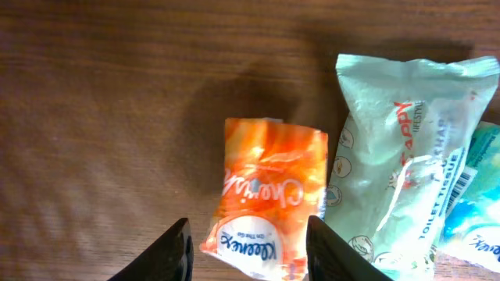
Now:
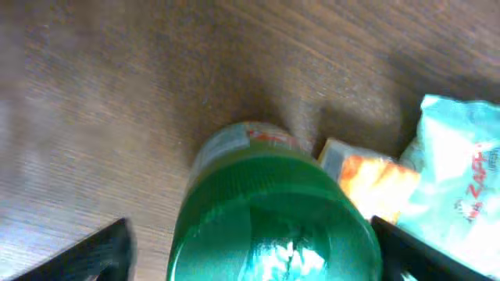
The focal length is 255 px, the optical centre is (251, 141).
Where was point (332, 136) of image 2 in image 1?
hidden
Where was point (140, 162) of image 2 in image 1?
[153, 217]
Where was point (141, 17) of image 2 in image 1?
[110, 107]
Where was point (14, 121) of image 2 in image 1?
[60, 211]
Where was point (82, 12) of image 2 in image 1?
[72, 120]
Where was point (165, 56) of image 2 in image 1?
[138, 129]
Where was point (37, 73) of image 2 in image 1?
[61, 173]
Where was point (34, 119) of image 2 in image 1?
[71, 205]
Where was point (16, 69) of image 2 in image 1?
[49, 175]
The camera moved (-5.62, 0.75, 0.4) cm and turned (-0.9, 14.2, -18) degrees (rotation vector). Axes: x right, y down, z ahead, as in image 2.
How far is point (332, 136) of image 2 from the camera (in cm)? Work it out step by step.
Match in image 1: hidden, so can't triangulate
Depth ≈ 15.6 cm
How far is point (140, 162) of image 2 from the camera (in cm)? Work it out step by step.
Match in image 1: (153, 217)
Lens distortion: small
Corrected for the turn = (153, 217) rotated by (0.9, -14.2, 18) degrees = (50, 174)
Disparity in x = 50 - 140 = -90 px
Pixels from centre = 50 - 251 = -201 px
Depth = (focal length × move right - pixels from centre × move ahead) / disparity = (255 × (-5.62) - (-201) × 0.4) / (-90) = (-1433.1 - (-80.4)) / (-90) = -1352.7 / (-90) = 15.0 cm
